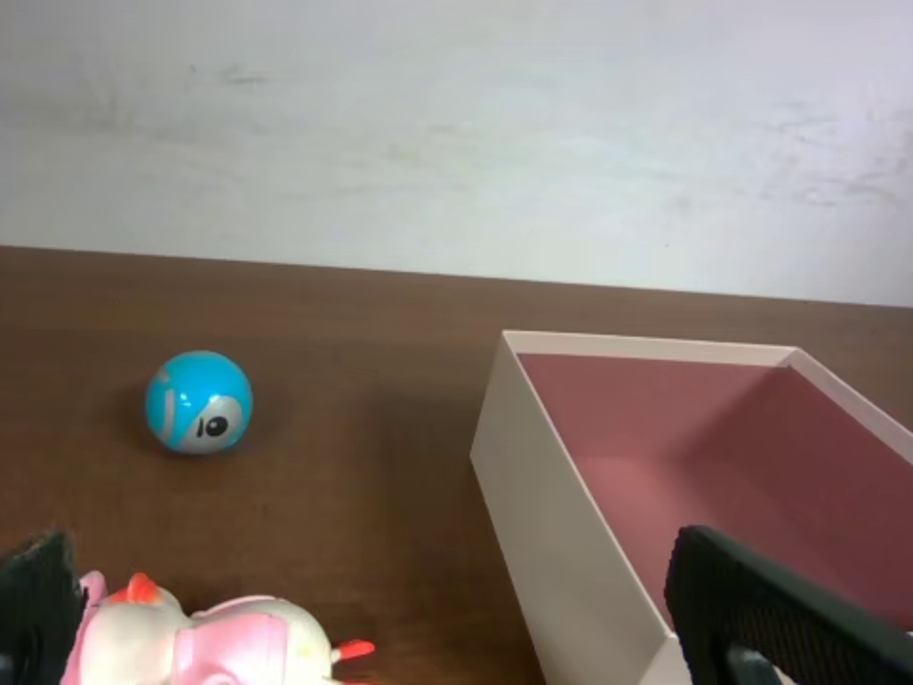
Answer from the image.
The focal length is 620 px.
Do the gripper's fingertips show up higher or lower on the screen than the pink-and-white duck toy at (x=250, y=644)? Higher
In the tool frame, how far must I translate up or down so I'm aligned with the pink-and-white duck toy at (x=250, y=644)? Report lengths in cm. 11.2 centimeters down
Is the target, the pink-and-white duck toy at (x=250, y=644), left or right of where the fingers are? Left
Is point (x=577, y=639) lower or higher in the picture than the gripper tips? Lower
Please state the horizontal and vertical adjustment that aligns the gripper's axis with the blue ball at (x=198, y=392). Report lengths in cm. 9.8 centimeters to the left; 9.7 centimeters down
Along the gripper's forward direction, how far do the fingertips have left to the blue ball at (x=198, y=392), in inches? 8.5 inches
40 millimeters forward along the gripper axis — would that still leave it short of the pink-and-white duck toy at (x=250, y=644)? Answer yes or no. Yes
